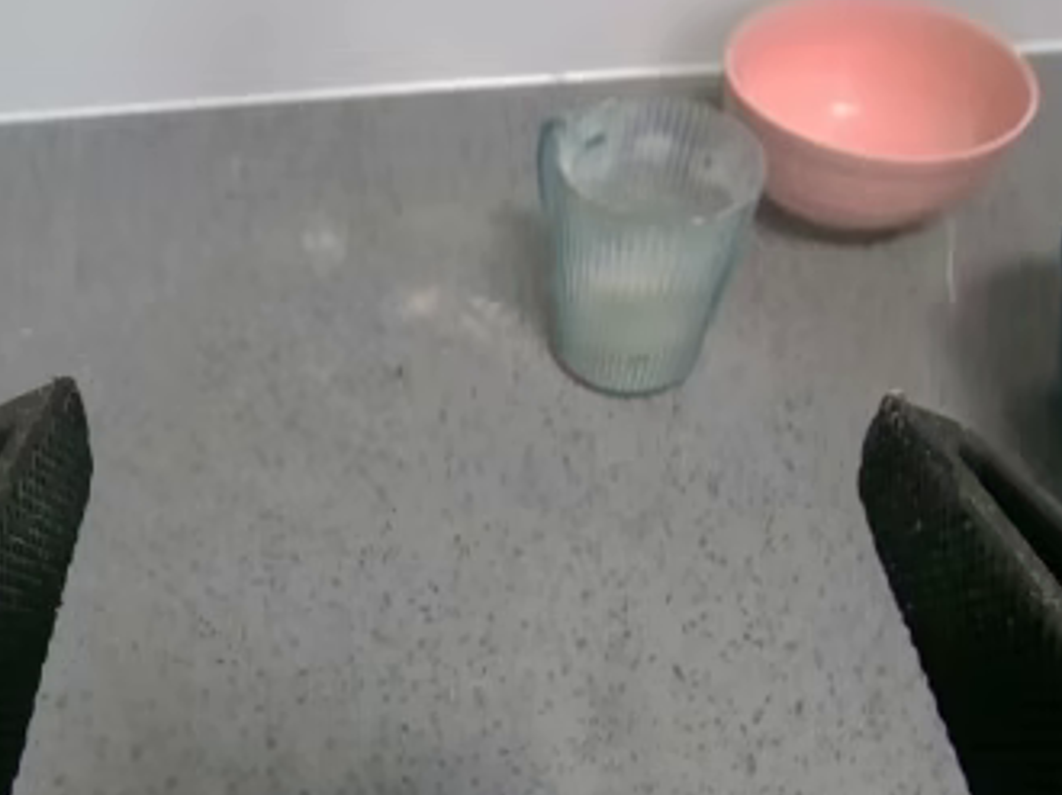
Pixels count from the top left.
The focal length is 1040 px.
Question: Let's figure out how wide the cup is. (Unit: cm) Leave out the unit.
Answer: 7.3

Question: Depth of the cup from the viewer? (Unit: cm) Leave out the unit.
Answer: 46.0

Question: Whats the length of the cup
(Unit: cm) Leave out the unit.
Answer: 12.6

